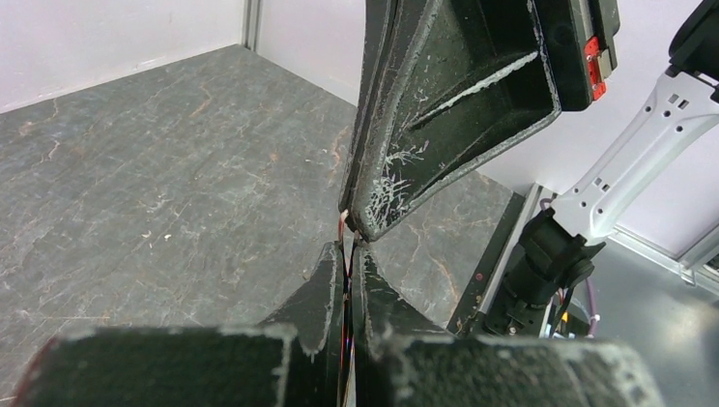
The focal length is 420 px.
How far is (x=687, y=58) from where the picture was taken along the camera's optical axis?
38.4cm

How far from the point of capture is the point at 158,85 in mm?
759

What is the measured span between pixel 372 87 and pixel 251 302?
411mm

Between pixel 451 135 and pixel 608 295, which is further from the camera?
pixel 608 295

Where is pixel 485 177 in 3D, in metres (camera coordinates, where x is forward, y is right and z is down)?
(0.812, 0.244, -0.051)

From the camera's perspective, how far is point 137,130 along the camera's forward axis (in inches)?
25.91

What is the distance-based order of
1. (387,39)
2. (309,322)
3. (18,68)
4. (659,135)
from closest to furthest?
(309,322), (387,39), (659,135), (18,68)

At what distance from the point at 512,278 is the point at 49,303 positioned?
0.55 meters

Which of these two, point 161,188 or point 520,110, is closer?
point 520,110

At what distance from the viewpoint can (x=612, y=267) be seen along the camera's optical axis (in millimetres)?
702

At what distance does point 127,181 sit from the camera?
0.57 m

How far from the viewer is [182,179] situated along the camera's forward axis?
60.2cm

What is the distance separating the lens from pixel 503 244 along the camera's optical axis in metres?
0.68

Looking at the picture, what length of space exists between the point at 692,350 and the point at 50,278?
0.85 metres

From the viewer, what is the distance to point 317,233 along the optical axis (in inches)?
23.33

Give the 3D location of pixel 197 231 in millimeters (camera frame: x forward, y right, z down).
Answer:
(543, -212, 36)

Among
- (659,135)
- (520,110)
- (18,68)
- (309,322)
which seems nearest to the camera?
(309,322)

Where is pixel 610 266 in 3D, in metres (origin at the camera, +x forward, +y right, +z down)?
(0.704, 0.423, 0.106)

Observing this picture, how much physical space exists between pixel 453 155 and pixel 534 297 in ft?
1.60

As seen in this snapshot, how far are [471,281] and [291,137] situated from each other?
15.41 inches

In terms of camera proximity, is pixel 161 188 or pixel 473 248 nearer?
pixel 161 188

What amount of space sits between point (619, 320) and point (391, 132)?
0.65 metres

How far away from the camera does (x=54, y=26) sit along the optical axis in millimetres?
623
